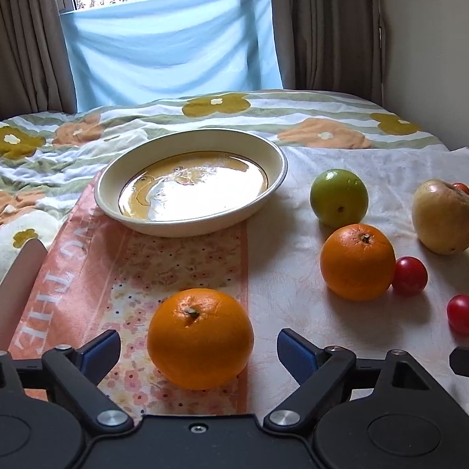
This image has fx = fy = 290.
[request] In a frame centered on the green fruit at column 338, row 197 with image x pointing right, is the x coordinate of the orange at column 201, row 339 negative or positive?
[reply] Negative.
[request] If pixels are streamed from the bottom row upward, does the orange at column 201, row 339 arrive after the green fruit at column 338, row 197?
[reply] No.
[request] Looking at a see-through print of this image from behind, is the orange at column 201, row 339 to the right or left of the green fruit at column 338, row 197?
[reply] Right.
